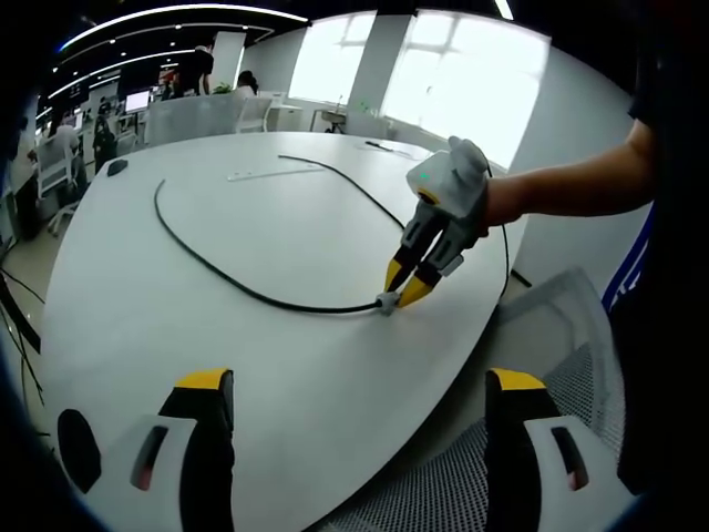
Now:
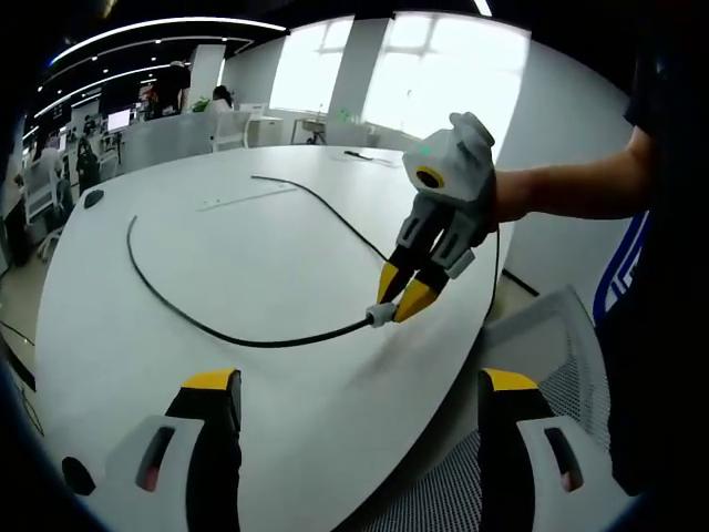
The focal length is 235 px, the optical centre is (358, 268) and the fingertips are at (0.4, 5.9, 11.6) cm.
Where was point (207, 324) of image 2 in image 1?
[238, 280]
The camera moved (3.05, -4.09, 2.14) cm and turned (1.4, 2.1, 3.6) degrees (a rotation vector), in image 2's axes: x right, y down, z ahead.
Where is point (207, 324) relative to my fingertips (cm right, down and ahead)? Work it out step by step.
Match in image 1: (238, 280)
Lens distortion: too large to triangulate
Estimated depth: about 24.3 cm
Right of the camera: about -18.8 cm
Down from the camera: about 6.9 cm
Offset = (right, down, depth) - fingertips = (-18.8, 6.9, 24.3) - (0.4, 5.9, 11.6) = (-19.2, 1.0, 12.7) cm
Would closing now pinch that exact spot? no
